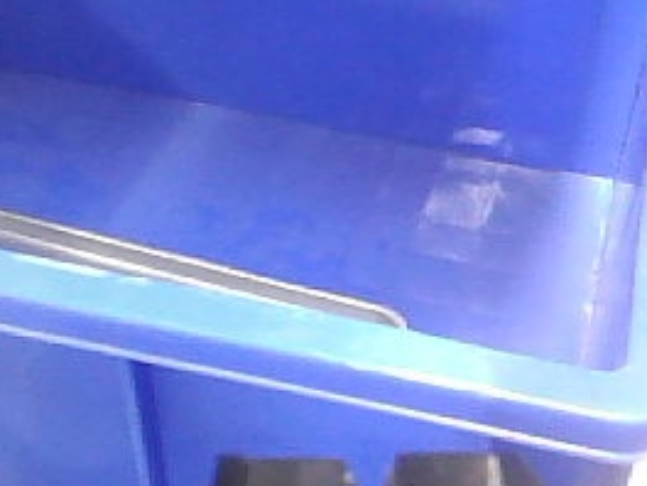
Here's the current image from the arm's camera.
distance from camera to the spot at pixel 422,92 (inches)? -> The depth is 24.4in.
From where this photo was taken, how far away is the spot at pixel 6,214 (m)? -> About 0.579m.
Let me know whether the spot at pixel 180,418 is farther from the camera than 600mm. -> nope
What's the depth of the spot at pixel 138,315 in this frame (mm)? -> Somewhere near 312mm.
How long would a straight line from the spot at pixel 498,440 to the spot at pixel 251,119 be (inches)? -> Straight line: 14.9in.
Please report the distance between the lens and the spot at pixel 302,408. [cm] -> Somewhere near 32.1cm.
